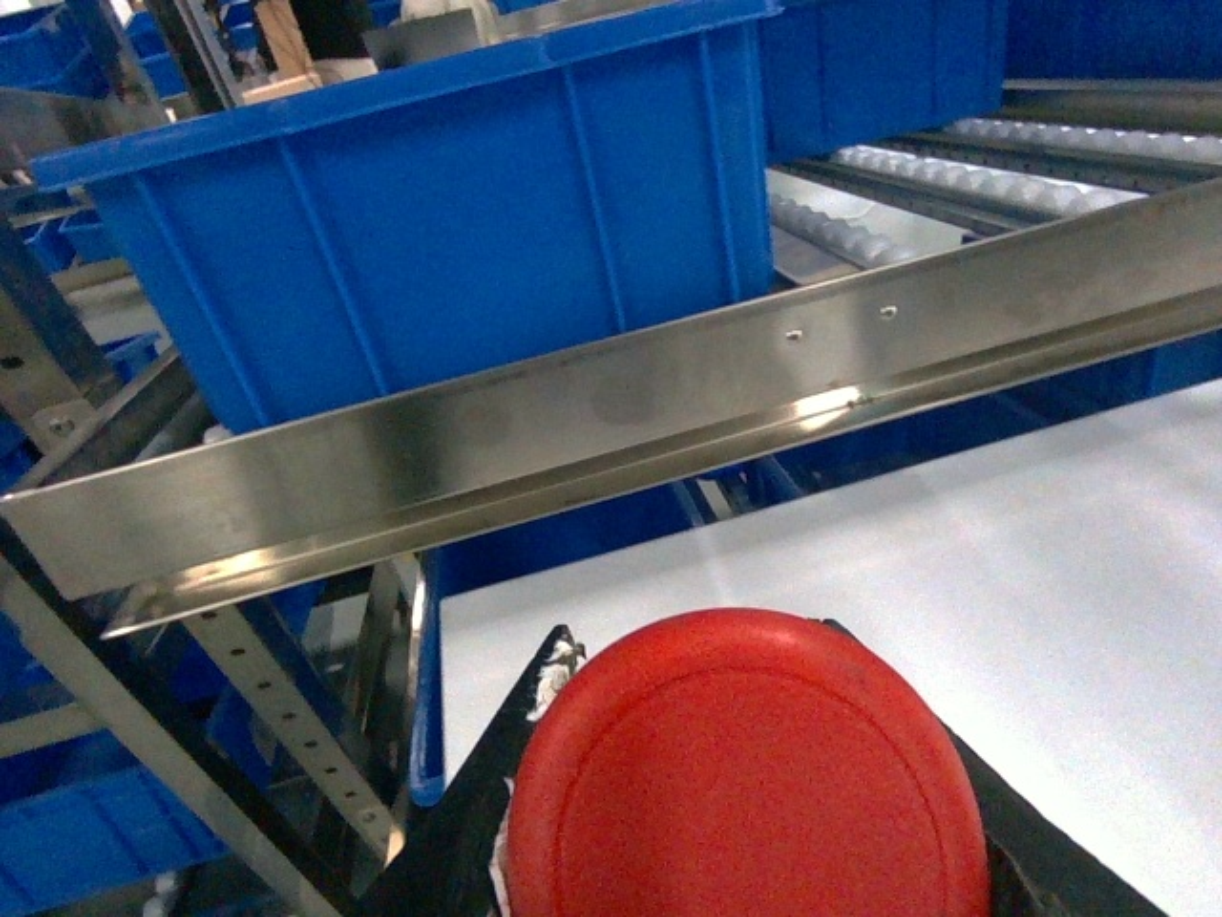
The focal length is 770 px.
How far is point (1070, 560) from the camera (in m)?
0.47
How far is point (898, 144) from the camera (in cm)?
93.2
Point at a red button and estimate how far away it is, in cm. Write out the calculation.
Location: (736, 763)
Endpoints: (522, 763), (959, 763)
Apparent size = 959 - 522 = 437 px
Real size ~ 3.7 cm
Depth = focal length * real size / apparent size = 770 * 3.7 / 437 = 6.5 cm
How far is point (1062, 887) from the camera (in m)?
0.06
